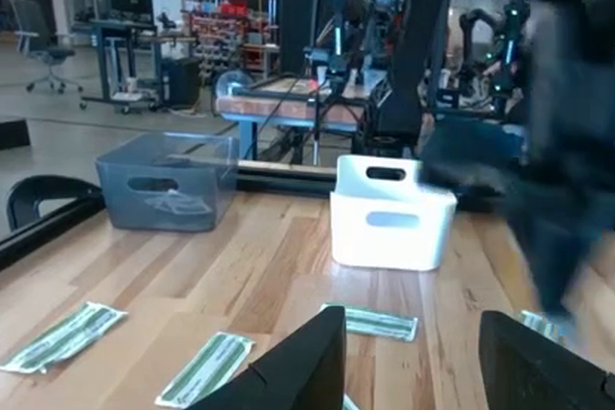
Prompt: The strip at (219, 358) is to the right of the end effector, true?
Response: nope

Prompt: wrist view, fingers at the strip at (219, 358), up or down? Reply in plain English.
Response: It's down.

Prompt: Forward gap along the gripper's axis between gripper tips and the strip at (219, 358)? Reply in plain English.
Response: Approximately 0.225 meters.

